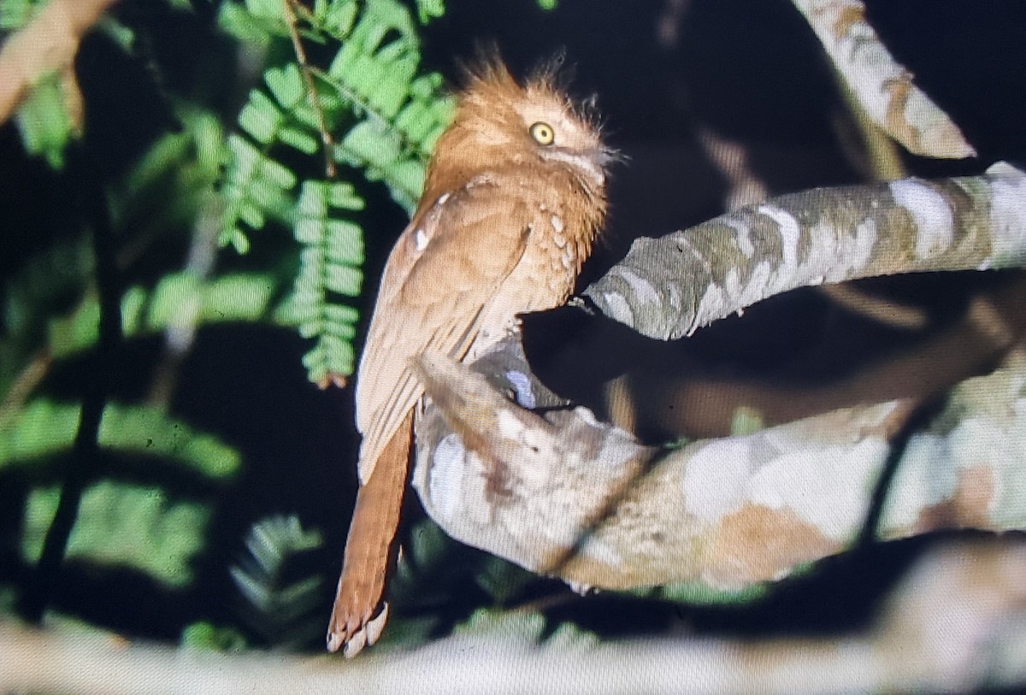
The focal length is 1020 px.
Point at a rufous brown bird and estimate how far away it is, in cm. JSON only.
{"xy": [467, 288], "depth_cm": 34.6}
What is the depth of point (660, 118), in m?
0.344
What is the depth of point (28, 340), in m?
0.320
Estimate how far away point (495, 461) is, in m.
0.319
